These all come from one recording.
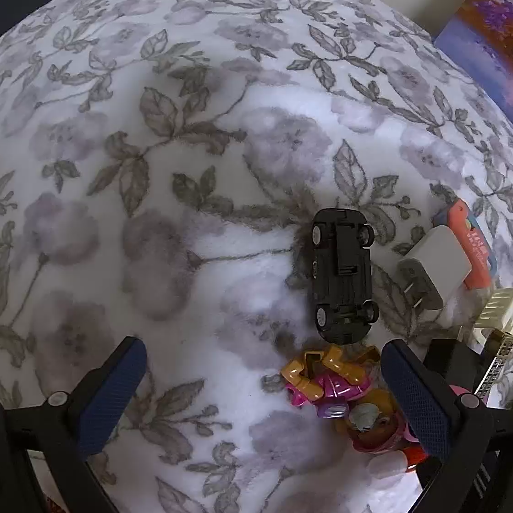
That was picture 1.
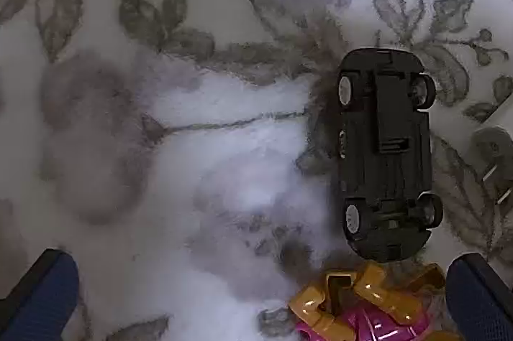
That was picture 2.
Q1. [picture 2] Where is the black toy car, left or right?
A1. right

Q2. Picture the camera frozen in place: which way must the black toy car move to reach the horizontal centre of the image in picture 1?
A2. left

